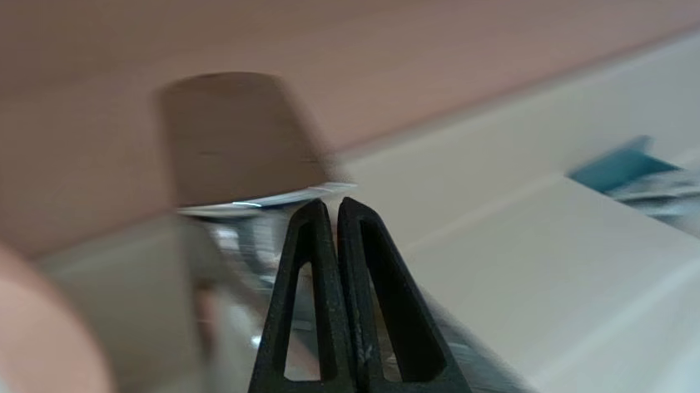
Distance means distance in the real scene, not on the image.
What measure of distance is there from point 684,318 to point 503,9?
22.6 centimetres

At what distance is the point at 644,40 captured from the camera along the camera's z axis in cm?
48.6

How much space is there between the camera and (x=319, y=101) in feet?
0.975

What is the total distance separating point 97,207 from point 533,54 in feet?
1.013

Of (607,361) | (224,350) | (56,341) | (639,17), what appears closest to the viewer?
(56,341)

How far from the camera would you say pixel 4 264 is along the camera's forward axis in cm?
15.9

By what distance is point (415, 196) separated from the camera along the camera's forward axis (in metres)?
0.369

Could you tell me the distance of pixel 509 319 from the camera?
32.2cm

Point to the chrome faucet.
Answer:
(242,267)

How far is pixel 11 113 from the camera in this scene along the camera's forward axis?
0.200 meters

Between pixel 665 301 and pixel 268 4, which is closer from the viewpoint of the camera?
pixel 268 4

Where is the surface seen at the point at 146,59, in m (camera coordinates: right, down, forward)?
(-0.087, -0.059, 0.228)

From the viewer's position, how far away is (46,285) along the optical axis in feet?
0.574

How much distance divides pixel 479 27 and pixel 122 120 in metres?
0.228

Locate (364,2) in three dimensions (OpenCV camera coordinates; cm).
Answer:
(0.6, -9.9, 28.9)

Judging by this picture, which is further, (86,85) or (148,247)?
(148,247)

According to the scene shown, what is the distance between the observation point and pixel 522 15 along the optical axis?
375 mm

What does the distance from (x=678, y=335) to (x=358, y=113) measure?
248 millimetres
